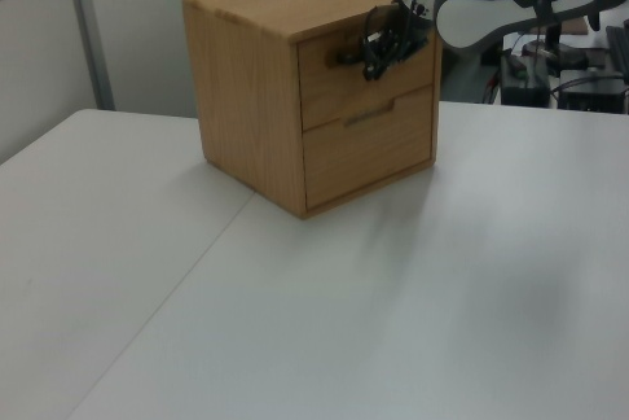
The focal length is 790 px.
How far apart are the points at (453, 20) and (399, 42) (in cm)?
22.8
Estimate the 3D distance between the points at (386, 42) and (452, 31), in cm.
21.9
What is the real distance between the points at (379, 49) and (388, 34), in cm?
5.2
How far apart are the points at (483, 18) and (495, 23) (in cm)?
1.7
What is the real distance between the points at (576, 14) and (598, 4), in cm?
2.8
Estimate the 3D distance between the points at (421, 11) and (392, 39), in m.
0.098
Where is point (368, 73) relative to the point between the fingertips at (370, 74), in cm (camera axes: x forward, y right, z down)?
-2.2, -0.7, 0.4
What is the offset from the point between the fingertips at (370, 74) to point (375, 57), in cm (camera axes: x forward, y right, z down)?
-5.2, 0.3, -1.3
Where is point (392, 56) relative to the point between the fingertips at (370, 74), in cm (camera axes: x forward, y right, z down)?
-4.8, 3.2, -1.6
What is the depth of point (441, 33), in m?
1.073
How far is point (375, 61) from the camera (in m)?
1.308
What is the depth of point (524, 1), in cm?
99.1
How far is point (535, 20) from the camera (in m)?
0.999
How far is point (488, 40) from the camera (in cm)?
104.8
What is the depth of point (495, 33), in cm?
103.5
